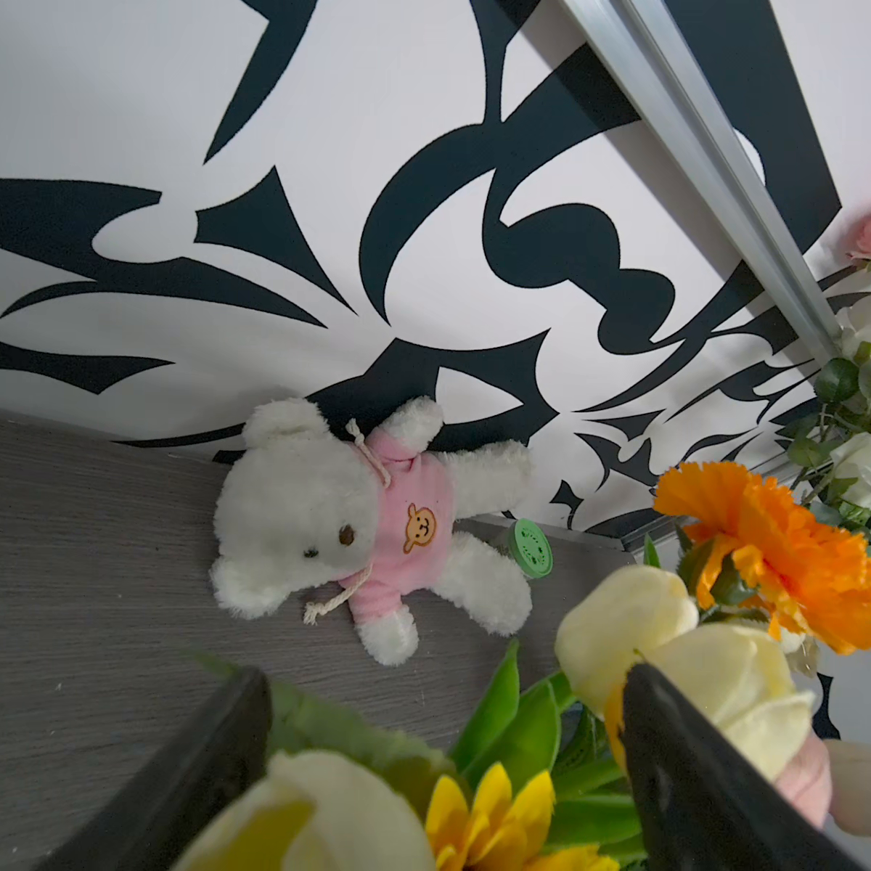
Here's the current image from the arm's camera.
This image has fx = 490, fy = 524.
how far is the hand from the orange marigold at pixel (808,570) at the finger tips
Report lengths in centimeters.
Approximately 11.9 cm.
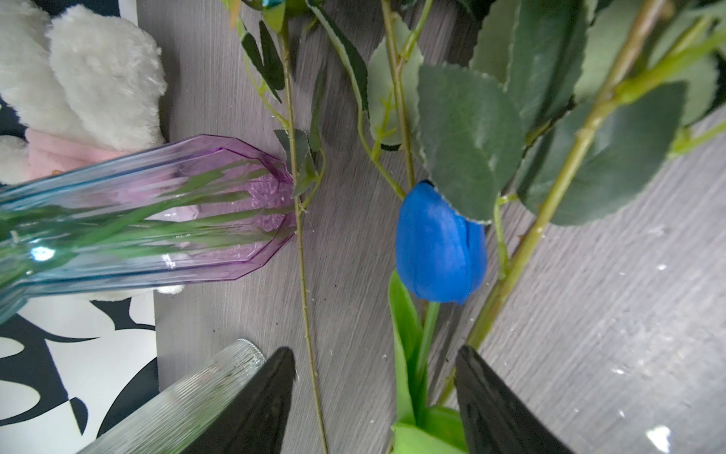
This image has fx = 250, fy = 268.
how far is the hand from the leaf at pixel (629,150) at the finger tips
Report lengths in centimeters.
Approximately 10.1 cm.
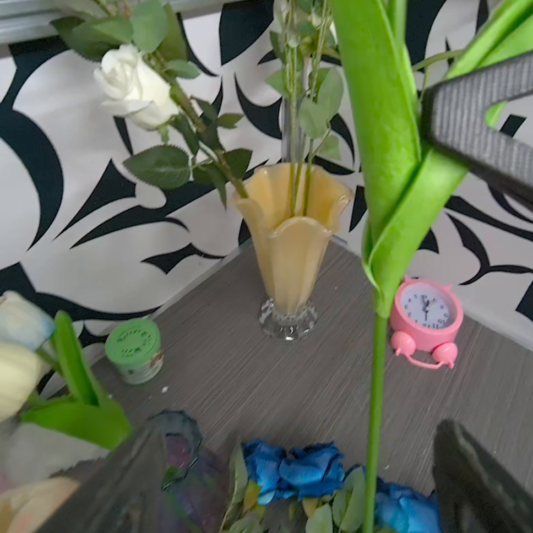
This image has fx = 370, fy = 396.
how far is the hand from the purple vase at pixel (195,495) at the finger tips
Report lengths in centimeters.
Approximately 30.2 cm.
